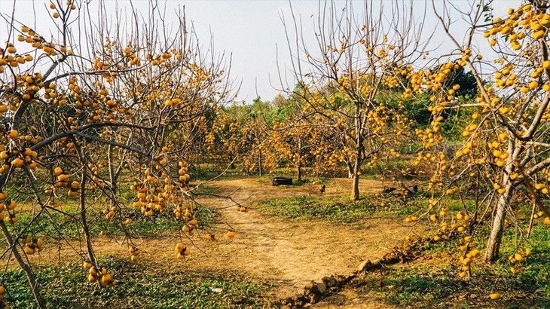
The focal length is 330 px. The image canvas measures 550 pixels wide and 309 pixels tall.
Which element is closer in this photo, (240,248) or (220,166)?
(240,248)

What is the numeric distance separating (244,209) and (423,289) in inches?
91.7

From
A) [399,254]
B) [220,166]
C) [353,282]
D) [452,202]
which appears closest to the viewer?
[353,282]

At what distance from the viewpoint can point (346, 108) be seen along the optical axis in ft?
40.3

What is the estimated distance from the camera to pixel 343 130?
762 cm

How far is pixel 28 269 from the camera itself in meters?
2.70

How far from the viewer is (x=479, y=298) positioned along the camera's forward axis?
3334 millimetres

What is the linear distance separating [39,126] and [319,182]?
8.37m

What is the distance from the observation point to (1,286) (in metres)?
2.25

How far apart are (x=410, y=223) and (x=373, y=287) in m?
2.82

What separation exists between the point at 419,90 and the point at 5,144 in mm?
4359

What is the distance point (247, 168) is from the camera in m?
14.3

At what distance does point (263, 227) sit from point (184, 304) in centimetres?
301

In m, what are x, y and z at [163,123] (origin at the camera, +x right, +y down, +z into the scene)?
(-0.89, -0.24, 2.62)

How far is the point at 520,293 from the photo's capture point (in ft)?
11.1

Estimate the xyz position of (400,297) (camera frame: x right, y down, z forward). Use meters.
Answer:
(1.33, 1.52, 3.50)

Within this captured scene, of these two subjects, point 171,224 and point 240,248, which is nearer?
point 240,248

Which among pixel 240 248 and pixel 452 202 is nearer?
pixel 240 248

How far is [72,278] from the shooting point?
4164mm

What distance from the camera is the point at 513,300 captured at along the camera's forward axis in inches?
129

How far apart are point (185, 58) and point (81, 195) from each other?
4.90 meters

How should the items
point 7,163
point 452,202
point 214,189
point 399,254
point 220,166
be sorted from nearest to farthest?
point 7,163, point 399,254, point 452,202, point 214,189, point 220,166

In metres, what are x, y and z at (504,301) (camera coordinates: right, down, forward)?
(2.27, 1.46, 3.25)
